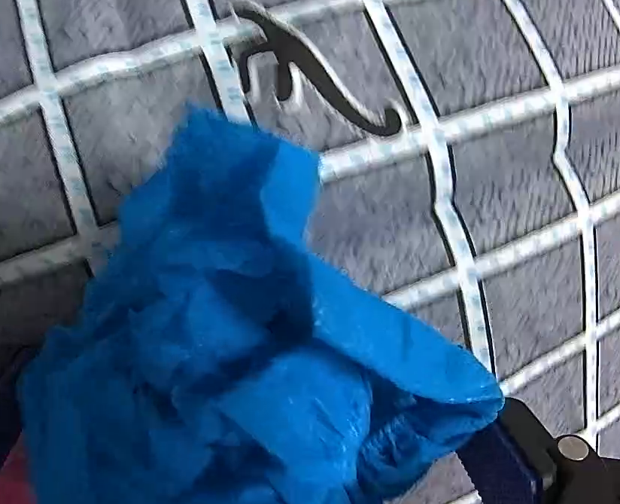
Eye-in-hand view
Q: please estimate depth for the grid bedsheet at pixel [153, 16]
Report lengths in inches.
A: 3.8 inches.
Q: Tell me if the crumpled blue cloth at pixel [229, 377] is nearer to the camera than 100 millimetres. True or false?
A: True.
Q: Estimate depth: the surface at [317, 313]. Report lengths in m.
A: 0.064 metres.
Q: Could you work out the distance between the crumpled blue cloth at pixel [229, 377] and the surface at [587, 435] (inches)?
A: 5.5 inches.
